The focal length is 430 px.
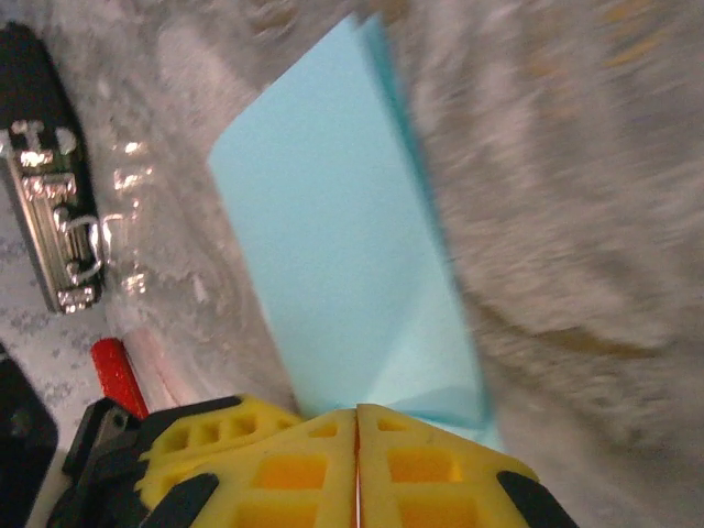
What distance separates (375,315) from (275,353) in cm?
7.8

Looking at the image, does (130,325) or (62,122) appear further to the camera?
(130,325)

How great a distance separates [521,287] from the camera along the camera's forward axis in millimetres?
83

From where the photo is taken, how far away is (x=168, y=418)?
0.168 m

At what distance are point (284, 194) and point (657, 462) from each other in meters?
0.119

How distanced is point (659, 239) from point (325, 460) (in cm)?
6.2

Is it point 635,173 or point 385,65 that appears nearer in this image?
point 635,173

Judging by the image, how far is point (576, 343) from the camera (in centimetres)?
7.7

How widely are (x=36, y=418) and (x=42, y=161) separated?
34.1 centimetres

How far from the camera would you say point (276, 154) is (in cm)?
14.2

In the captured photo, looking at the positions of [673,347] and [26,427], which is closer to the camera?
[673,347]

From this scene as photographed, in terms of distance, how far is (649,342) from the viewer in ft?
0.222

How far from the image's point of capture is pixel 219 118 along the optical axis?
16.9cm

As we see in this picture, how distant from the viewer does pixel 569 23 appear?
0.065 m

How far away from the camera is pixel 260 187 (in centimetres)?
15.8

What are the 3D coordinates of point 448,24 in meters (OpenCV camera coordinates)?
(0.018, -0.046, 0.081)

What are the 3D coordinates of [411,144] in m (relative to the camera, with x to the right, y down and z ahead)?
(0.013, -0.027, 0.096)

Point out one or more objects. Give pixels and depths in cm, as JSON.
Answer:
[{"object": "sheet", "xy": [341, 253], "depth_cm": 12.8}]
